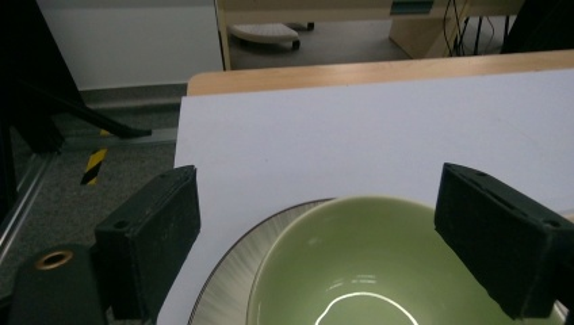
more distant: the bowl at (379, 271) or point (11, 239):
point (11, 239)
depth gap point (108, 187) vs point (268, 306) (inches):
33
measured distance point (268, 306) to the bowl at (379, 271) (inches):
3
